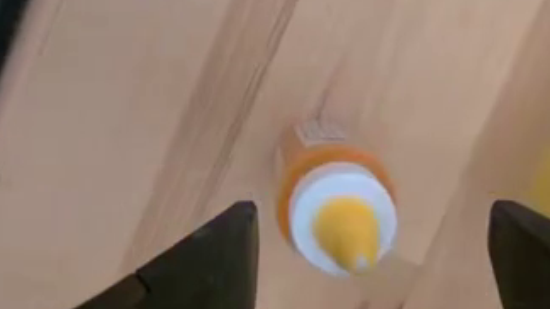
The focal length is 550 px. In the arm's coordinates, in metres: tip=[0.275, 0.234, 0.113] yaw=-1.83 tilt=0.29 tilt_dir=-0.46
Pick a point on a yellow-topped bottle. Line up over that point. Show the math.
Yellow-topped bottle: at (336, 213)
Where the gripper would land: (362, 216)
Gap right in the picture ≈ -0.005 m
Gap up in the picture ≈ 0.001 m
Picture right, in the arm's axes = (cos(yaw), sin(yaw)) = (cos(-1.83), sin(-1.83)) = (-0.256, -0.967)
Picture up, in the arm's axes = (-sin(yaw), cos(yaw)) = (0.967, -0.256)
Move = gap right × picture right + gap up × picture up = -0.005 × (-0.256, -0.967) + 0.001 × (0.967, -0.256) = (0.002, 0.005) m
Goal = tip + move = (0.275, 0.234) + (0.002, 0.005) = (0.277, 0.239) m
Length of the move = √(0.002² + 0.005²) = 0.005 m
Already lined up (within 0.02 m)? 0.005 < 0.02, so yes
